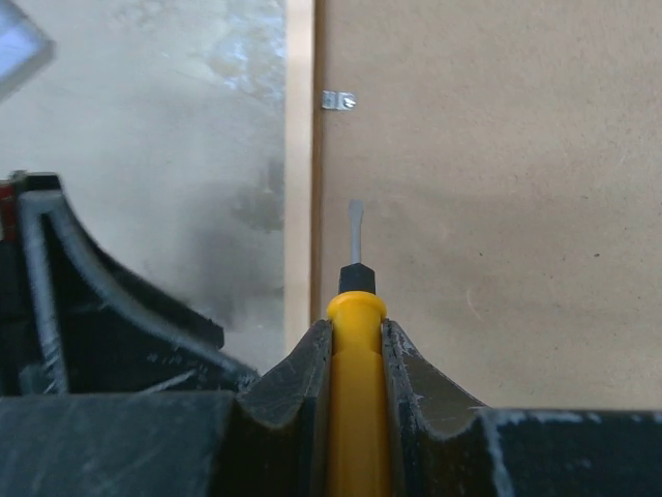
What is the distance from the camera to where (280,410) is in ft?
0.247

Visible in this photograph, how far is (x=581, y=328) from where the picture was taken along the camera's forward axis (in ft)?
0.578

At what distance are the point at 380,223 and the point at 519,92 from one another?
0.082m

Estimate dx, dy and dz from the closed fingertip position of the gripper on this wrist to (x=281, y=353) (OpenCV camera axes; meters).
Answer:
(-0.037, 0.031, 0.110)

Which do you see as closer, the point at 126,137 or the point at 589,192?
the point at 589,192

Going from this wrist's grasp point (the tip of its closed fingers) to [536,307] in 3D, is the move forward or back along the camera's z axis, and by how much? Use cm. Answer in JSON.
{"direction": "forward", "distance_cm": 3.6}

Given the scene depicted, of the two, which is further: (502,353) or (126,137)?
(126,137)

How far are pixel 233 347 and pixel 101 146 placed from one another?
0.158 meters

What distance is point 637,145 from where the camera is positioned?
0.160m

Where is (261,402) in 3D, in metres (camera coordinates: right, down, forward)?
(-0.012, 0.027, 0.080)

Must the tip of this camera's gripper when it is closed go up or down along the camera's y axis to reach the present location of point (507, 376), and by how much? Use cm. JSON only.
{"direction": "down", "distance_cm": 2.9}

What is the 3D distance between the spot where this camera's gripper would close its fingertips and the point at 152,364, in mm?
84

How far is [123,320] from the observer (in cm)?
16.6

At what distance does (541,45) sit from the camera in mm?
171

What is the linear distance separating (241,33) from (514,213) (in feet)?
0.565

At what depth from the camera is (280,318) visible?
0.838 ft

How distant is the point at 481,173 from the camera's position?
0.187 meters

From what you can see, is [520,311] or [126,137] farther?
[126,137]

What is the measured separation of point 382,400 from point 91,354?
4.43 inches

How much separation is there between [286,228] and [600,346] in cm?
15.1

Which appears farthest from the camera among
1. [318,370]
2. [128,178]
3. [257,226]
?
[128,178]

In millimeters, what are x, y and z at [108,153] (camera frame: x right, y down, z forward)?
(-144, -61, 303)

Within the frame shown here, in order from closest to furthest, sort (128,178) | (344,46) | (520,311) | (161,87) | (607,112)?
(607,112) → (520,311) → (344,46) → (161,87) → (128,178)

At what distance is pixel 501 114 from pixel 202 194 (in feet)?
0.566

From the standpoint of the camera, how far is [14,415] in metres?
0.035

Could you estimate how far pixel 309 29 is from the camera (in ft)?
0.678

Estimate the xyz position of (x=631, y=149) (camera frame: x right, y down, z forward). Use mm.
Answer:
(114, -37, 161)
